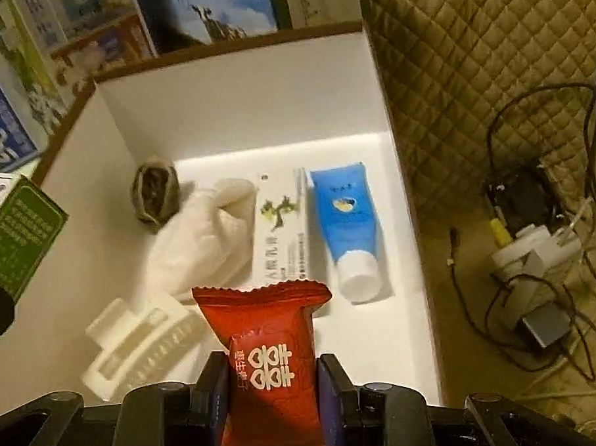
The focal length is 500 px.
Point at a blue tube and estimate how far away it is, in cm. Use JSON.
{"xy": [346, 221], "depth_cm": 37.1}
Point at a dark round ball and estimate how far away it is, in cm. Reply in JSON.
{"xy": [156, 191], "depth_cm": 40.5}
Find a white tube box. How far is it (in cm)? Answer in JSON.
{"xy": [284, 227], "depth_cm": 35.9}
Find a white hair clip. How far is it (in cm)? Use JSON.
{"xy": [139, 345], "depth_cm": 32.0}
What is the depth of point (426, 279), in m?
0.21
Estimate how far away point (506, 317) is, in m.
0.62
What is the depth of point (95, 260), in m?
0.39
